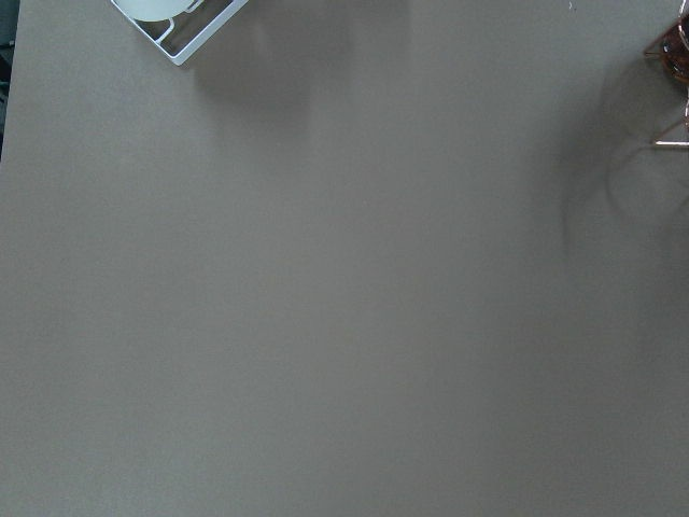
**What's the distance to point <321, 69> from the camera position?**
about 0.481 meters

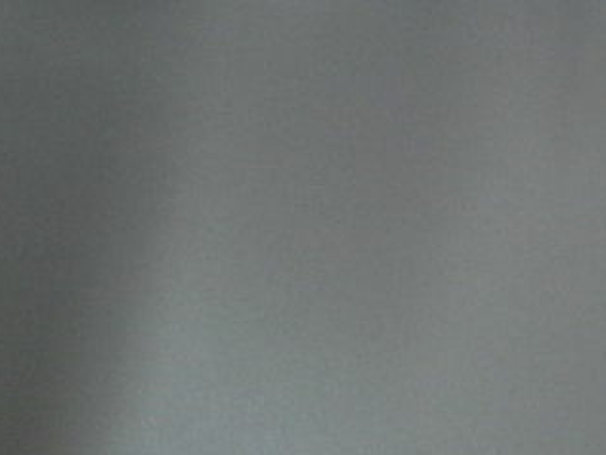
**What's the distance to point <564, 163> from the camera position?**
about 0.409 meters

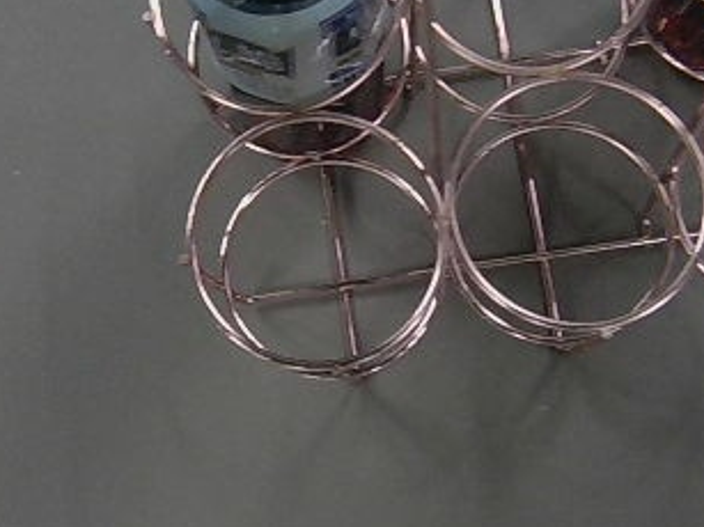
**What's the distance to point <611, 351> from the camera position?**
about 0.450 meters

